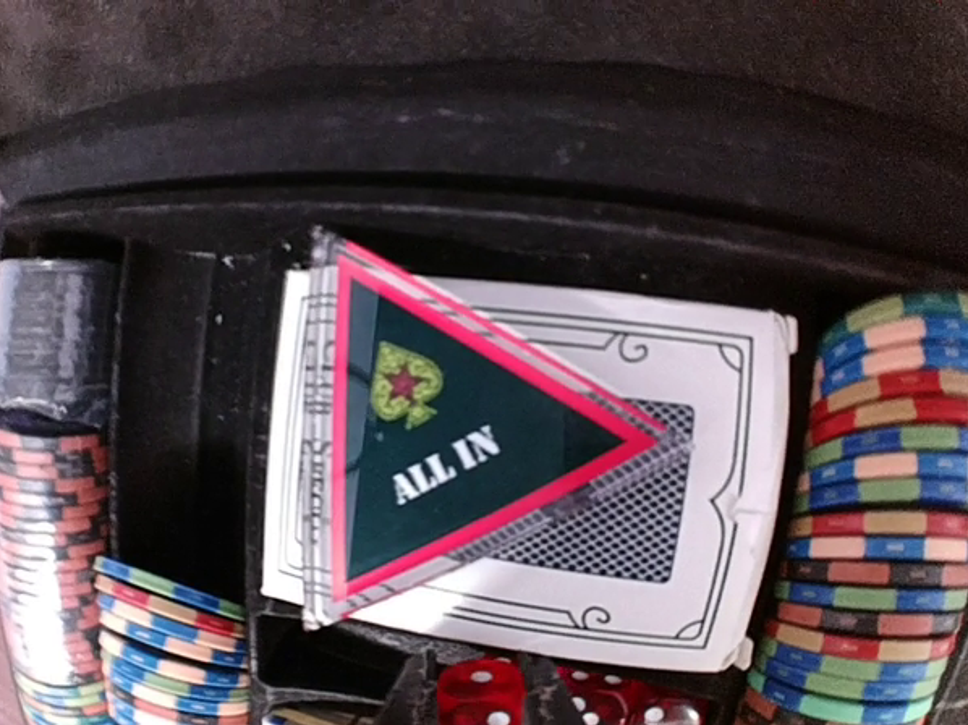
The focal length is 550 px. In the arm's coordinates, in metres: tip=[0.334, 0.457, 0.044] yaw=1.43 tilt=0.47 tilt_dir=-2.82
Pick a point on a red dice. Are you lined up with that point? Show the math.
Red dice: pixel (479, 691)
Going straight down, the gripper lands at: (479, 678)
Error right in the picture ≈ 0.004 m
Error up in the picture ≈ 0.008 m, after correcting for the viewing angle (in raw pixels, the point is below the landing spot)
Picture right, in the arm's axes = (cos(yaw), sin(yaw)) = (cos(1.43), sin(1.43)) = (0.140, 0.990)
Picture up, in the arm's axes = (-sin(yaw), cos(yaw)) = (-0.990, 0.140)
Move = error right × picture right + error up × picture up = 0.004 × (0.140, 0.990) + 0.008 × (-0.990, 0.140) = (-0.007, 0.005) m
New position = tip + move = (0.334, 0.457) + (-0.007, 0.005) = (0.327, 0.462) m
Distance to move = √((-0.007)² + 0.005²) = 0.009 m
Lined up (within 0.02 m)? 0.009 < 0.02, so yes
